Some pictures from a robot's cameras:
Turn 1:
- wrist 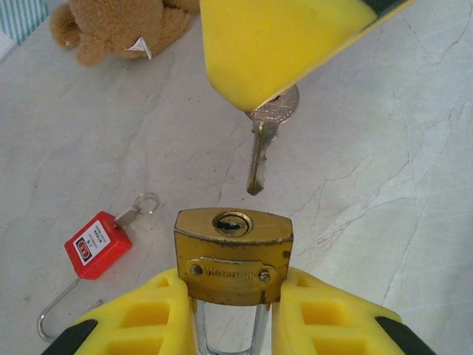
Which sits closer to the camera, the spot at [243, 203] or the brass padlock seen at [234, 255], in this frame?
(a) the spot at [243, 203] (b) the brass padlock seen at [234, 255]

b

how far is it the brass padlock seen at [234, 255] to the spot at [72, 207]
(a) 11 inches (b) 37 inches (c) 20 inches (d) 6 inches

a

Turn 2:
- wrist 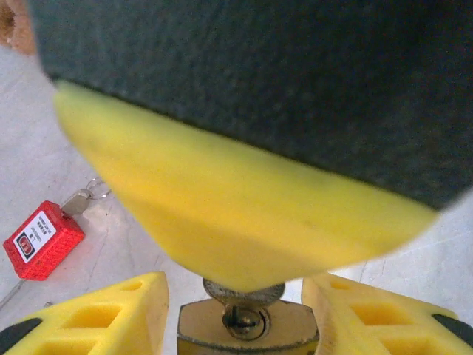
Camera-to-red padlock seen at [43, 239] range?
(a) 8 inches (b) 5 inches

a

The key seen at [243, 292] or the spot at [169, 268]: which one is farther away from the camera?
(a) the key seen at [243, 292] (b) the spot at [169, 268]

b

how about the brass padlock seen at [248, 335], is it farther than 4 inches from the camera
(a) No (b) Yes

a

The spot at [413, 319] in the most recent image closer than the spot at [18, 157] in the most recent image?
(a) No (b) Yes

b

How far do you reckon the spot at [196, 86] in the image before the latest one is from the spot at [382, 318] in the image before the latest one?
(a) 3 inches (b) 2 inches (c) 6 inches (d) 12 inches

d

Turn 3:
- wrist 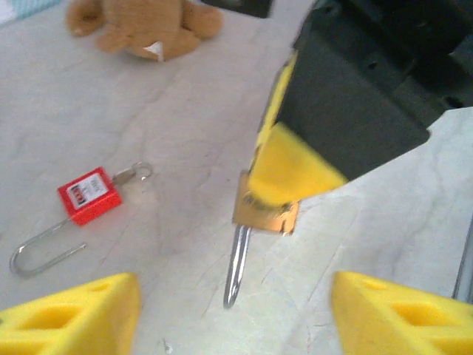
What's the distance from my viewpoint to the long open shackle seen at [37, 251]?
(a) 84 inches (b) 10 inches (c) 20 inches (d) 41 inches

b

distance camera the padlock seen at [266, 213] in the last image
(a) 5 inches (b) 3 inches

a

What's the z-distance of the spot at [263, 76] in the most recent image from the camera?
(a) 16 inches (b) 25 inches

a

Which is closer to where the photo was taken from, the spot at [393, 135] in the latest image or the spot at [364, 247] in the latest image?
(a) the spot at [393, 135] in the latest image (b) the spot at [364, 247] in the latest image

a

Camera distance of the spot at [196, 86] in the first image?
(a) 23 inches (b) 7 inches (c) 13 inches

c

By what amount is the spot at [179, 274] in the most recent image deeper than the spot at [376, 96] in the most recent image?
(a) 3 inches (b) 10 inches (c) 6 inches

c

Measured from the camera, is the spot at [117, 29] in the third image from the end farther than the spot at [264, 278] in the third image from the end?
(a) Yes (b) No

a

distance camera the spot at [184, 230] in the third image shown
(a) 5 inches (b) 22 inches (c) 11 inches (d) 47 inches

c

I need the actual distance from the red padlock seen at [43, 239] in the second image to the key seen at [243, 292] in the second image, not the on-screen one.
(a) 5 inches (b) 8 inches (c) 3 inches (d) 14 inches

b

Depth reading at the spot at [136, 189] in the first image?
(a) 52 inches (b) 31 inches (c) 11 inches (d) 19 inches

c

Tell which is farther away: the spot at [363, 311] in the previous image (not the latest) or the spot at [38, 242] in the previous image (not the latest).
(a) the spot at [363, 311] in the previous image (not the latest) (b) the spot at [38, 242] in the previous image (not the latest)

b

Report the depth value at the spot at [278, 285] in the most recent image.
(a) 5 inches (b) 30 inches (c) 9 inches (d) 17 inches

c

